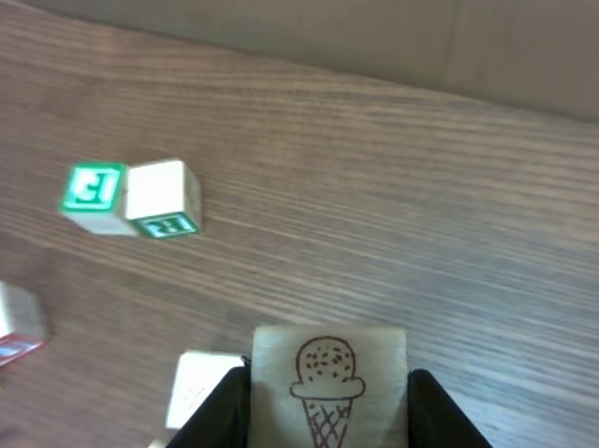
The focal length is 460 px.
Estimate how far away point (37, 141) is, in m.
0.30
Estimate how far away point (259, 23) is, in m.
0.31
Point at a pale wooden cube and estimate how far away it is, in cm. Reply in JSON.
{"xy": [165, 189], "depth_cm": 24.0}
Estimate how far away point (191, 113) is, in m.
0.30
